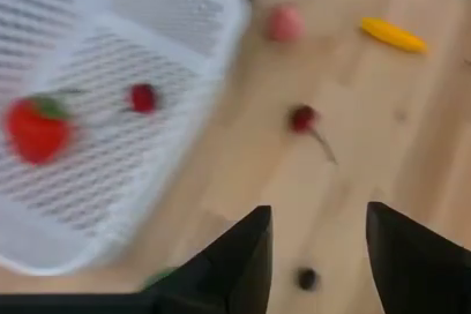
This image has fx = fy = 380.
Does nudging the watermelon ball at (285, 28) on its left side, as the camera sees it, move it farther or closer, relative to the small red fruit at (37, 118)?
Farther
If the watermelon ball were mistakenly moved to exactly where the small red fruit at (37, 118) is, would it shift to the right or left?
Left
